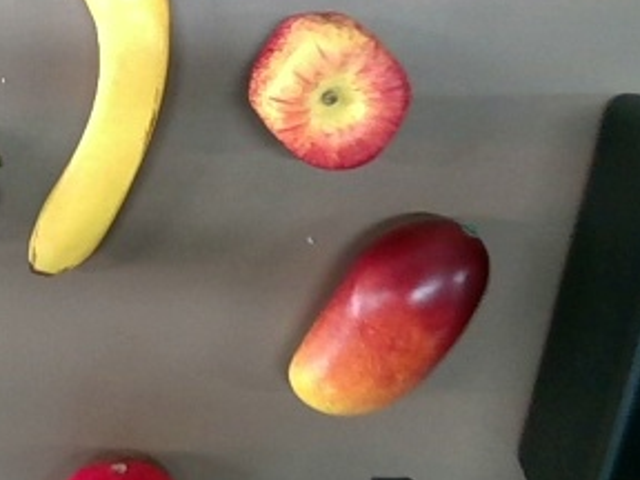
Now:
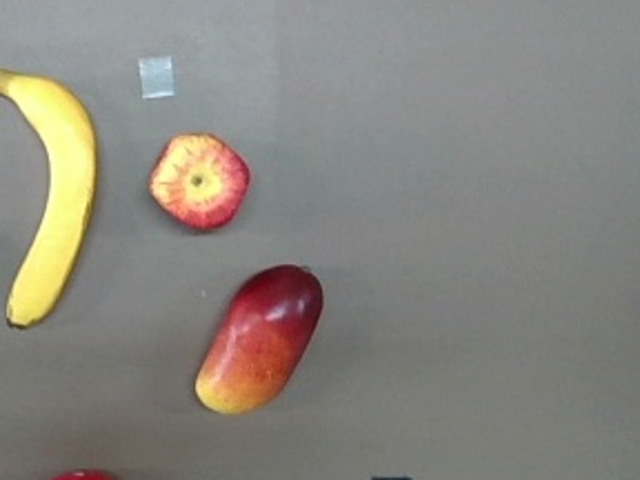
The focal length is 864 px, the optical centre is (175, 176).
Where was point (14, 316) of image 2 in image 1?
[39, 263]
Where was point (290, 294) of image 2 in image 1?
[442, 268]
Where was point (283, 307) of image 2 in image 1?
[431, 287]
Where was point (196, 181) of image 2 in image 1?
[328, 98]
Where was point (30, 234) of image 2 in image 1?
[66, 142]
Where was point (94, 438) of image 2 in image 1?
[142, 415]
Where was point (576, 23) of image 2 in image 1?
out of view
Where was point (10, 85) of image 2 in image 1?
out of view
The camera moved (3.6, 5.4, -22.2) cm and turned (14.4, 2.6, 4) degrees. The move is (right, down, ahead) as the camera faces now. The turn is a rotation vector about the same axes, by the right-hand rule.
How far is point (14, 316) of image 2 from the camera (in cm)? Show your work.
Match in image 1: (39, 263)
Lens distortion: small
With the camera's turn undone = (39, 263) rotated by (-14.4, -2.6, -4) degrees = (3, 506)
Shift in y = 506 − 316 = 190 px
Pixels from centre = 506 − 176 = 330 px
Depth = (focal length × move down − pixels from centre × move ahead) / shift = (864 × 5.4 − 330 × (-22.2)) / 190 = (4665.6 − (-7326)) / 190 = 11991.6 / 190 = 63.1 cm
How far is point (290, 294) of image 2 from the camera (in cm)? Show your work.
Match in image 1: (442, 268)
Lens distortion: small
With the camera's turn undone = (442, 268) rotated by (-14.4, -2.6, -4) degrees = (427, 477)
Shift in y = 477 − 294 = 183 px
Pixels from centre = 477 − 176 = 301 px
Depth = (focal length × move down − pixels from centre × move ahead) / shift = (864 × 5.4 − 301 × (-22.2)) / 183 = (4665.6 − (-6682.2)) / 183 = 11347.8 / 183 = 62.0 cm
